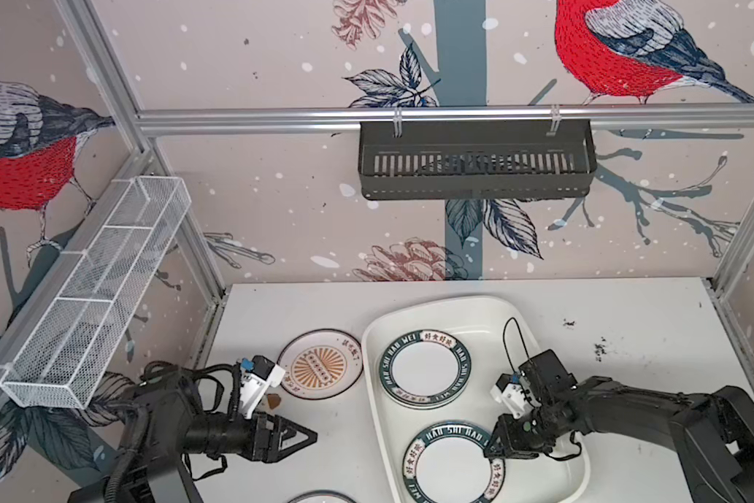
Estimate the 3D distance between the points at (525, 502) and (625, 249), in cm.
64.1
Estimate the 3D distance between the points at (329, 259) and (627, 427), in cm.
81.1
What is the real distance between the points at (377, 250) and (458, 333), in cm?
28.9
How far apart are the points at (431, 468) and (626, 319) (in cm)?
56.1
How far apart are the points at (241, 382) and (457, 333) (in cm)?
45.9
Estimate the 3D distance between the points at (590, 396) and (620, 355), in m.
0.437
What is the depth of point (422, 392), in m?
1.017
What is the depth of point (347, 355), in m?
1.108
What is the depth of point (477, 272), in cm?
125.5
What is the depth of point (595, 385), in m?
0.738
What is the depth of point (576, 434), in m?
0.744
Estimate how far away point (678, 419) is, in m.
0.545
